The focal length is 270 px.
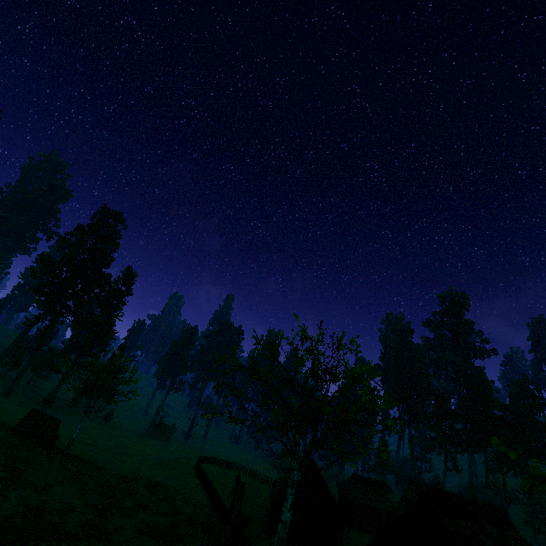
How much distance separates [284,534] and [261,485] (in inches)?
1563

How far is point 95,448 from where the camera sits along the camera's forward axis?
126ft

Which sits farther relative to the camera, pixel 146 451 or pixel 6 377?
pixel 6 377

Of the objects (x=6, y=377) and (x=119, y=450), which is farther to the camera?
(x=6, y=377)

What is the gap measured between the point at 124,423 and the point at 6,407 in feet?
145

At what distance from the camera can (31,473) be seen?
20.5m

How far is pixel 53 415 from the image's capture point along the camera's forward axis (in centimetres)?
4856

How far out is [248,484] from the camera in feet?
157

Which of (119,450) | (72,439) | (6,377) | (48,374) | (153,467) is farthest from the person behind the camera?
(48,374)

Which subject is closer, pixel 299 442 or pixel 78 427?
pixel 299 442

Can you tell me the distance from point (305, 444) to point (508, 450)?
64.3 meters

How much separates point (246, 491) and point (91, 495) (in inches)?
1277

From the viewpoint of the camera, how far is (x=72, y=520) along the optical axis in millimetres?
17203

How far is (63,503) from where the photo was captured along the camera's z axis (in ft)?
61.4

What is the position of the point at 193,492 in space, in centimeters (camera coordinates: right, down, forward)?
(-920, 2534, 3148)

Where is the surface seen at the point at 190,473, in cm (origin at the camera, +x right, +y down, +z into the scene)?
(-1158, 2826, 3841)

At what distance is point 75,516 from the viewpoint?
17.8m

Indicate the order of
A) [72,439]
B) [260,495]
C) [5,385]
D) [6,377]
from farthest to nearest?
[6,377], [5,385], [260,495], [72,439]

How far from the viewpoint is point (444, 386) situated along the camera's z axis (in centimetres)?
7956

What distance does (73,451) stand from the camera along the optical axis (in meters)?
30.5

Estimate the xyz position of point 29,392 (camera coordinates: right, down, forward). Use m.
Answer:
(-51.19, 25.19, 57.38)

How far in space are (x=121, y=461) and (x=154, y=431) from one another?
104 feet

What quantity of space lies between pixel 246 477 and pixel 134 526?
36831 mm
